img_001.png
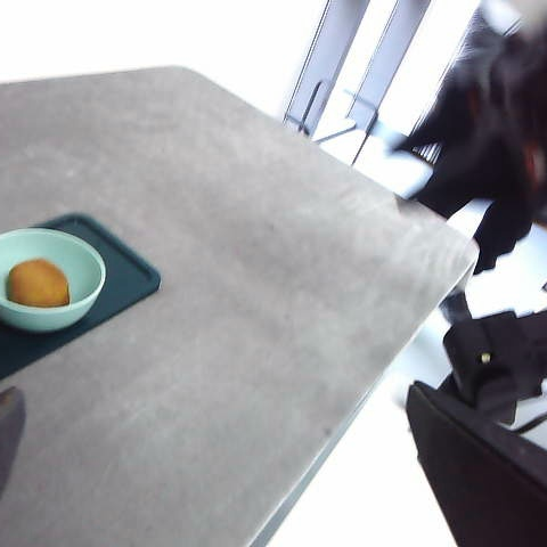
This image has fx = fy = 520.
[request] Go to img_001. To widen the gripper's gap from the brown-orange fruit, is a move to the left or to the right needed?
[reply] right
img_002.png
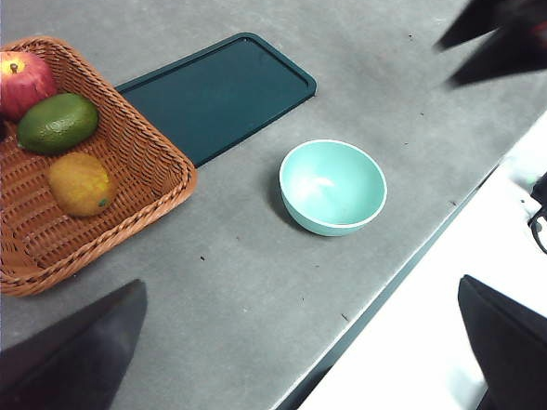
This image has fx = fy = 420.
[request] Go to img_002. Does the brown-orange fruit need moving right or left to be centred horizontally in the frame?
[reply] right
